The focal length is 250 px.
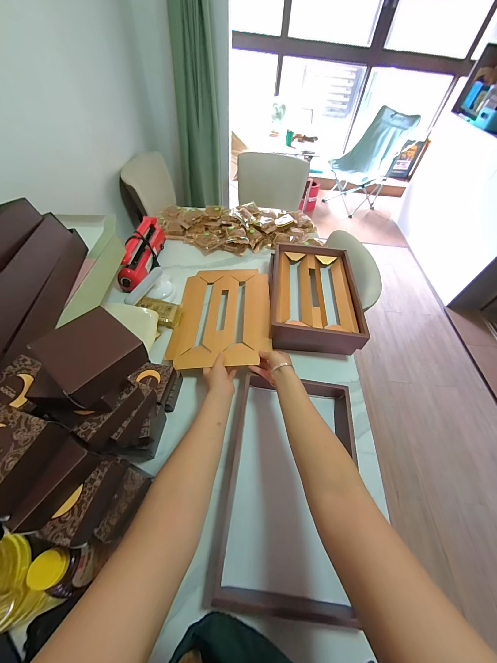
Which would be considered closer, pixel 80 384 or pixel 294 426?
pixel 80 384

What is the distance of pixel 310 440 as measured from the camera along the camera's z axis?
405 millimetres

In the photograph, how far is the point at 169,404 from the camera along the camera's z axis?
1.922ft

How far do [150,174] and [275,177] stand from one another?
72.3 cm

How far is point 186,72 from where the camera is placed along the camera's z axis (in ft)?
3.960

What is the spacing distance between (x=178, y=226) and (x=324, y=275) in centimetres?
65.7

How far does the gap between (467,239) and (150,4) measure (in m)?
2.420

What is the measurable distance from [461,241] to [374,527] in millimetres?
2357

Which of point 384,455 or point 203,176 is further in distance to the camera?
point 203,176

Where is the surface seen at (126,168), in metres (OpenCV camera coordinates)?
(-0.615, -0.828, 1.222)

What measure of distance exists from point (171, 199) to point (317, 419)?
1531mm

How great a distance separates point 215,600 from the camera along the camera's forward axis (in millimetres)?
391

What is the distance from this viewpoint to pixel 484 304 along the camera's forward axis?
69.92 inches

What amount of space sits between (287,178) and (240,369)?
4.367 feet

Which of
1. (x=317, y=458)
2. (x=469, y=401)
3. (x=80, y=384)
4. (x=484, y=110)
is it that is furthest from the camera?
(x=484, y=110)

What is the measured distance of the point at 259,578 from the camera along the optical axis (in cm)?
44.4

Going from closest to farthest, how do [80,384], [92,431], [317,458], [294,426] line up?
[80,384] → [92,431] → [317,458] → [294,426]

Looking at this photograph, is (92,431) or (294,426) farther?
(294,426)

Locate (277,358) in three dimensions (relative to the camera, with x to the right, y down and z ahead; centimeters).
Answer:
(6.7, 5.9, 56.0)

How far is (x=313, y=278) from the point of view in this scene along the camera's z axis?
0.789m

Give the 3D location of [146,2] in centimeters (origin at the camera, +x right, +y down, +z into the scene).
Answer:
(-49.7, -161.4, 114.0)

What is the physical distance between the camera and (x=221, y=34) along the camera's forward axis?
116.4cm

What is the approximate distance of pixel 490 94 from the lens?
1596 millimetres
